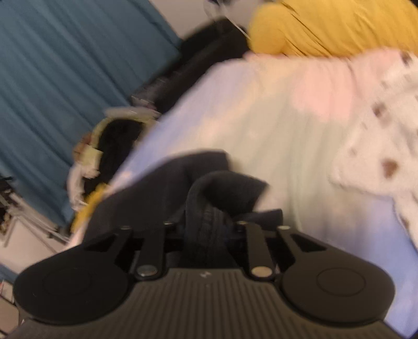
**How far does the camera sit from the blue bed sheet @ [191, 113]?**
Estimated at 39.4 cm.

**What's the distance between the blue bed sheet @ [191, 113] and the yellow garment @ [340, 26]?**
Estimated: 40.3 cm.

**Tell me the distance from the camera to point [299, 169].**
20.1 cm.

**How far from the camera would you say the yellow garment @ [340, 26] is?**
I'd estimate 26.5 cm.

